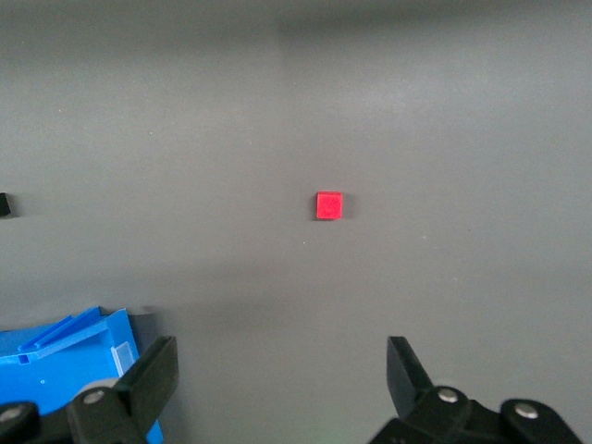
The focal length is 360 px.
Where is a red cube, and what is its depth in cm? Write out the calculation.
Location: (329, 201)
Opposite edges: (329, 191), (329, 218)
Size in the image = 218 - 191 = 27 px
Physical size: about 4.0 cm
Depth = focal length * physical size / size in the image = 360 * 4.0 / 27 = 53.3 cm
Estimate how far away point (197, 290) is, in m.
0.599
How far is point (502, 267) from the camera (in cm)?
56.8
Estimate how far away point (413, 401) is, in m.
0.113
